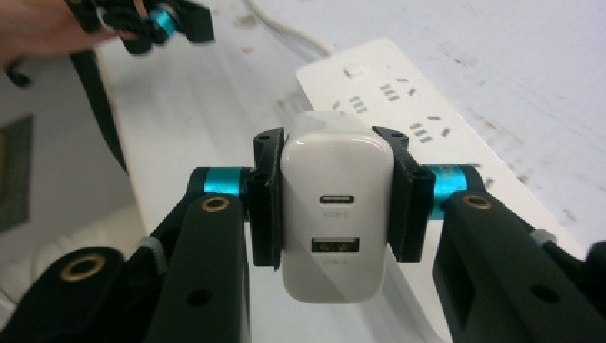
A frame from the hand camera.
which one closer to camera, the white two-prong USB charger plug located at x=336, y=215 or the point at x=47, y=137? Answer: the white two-prong USB charger plug located at x=336, y=215
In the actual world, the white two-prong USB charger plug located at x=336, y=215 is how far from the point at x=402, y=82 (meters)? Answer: 0.170 meters
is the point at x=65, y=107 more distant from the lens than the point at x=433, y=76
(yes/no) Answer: yes
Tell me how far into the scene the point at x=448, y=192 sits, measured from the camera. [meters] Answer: 0.086 meters
